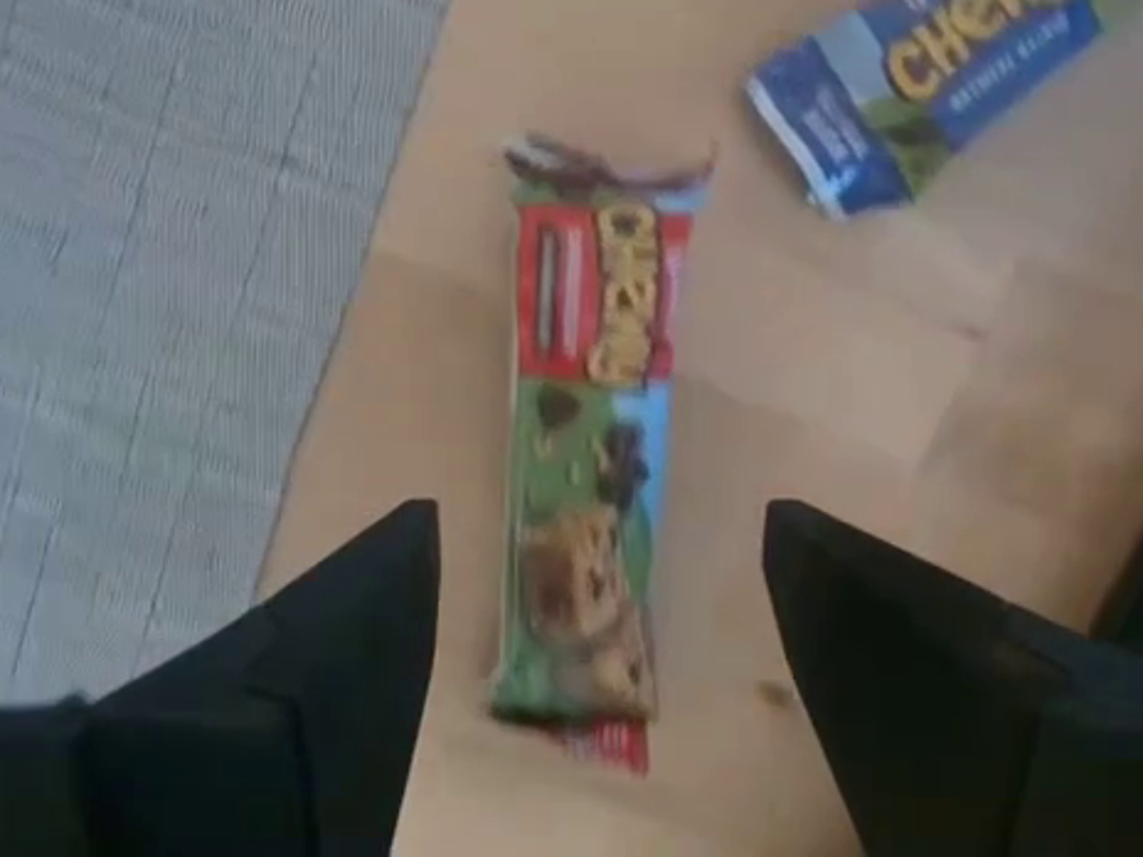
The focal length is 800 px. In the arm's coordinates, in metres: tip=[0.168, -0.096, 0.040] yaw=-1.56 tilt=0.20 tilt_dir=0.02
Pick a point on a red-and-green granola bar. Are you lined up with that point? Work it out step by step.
Red-and-green granola bar: pixel (592, 476)
Going straight down, the gripper lands at: (576, 482)
Offset right in the picture ≈ 0.002 m
Offset up in the picture ≈ 0.001 m
Picture right, in the arm's axes = (cos(yaw), sin(yaw)) = (cos(-1.56), sin(-1.56)) = (0.011, -1.000)
Picture up, in the arm's axes = (-sin(yaw), cos(yaw)) = (1.000, 0.011)
Move = offset right * picture right + offset up * picture up = 0.002 * (0.011, -1.000) + 0.001 * (1.000, 0.011) = (0.001, -0.002) m
Target = tip + move = (0.168, -0.096) + (0.001, -0.002) = (0.169, -0.098) m
Distance to move = sqrt(0.001^2 + (-0.002)^2) = 0.002 m
Lined up (within 0.02 m)? 0.002 < 0.02, so yes
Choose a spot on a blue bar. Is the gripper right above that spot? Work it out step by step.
Blue bar: pixel (929, 70)
Going straight down, the gripper lands at: (576, 482)
Offset right in the picture ≈ 0.060 m
Offset up in the picture ≈ 0.072 m
Picture right, in the arm's axes = (cos(yaw), sin(yaw)) = (cos(-1.56), sin(-1.56)) = (0.011, -1.000)
Picture up, in the arm's axes = (-sin(yaw), cos(yaw)) = (1.000, 0.011)
Move = offset right * picture right + offset up * picture up = 0.060 * (0.011, -1.000) + 0.072 * (1.000, 0.011) = (0.073, -0.059) m
Target = tip + move = (0.168, -0.096) + (0.073, -0.059) = (0.241, -0.155) m
Distance to move = sqrt(0.073^2 + (-0.059)^2) = 0.094 m
Lined up (within 0.02 m)? 0.094 >= 0.02, so no
